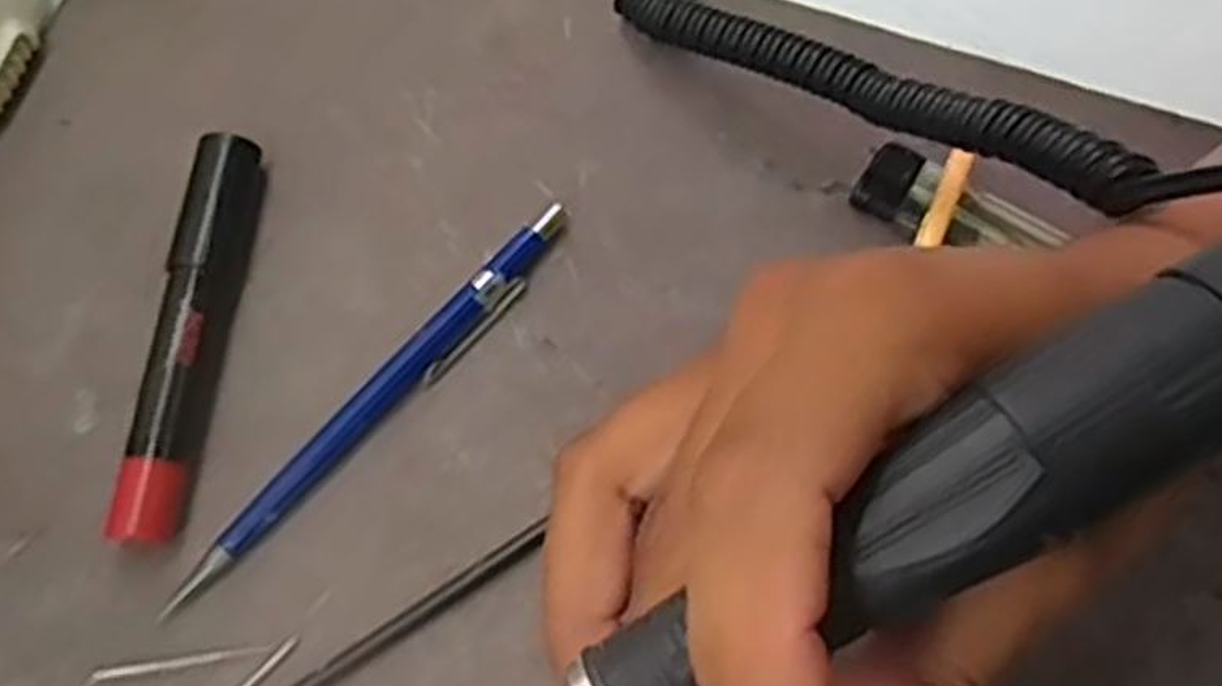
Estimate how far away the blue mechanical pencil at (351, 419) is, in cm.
31.4
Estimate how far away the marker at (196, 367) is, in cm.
31.7
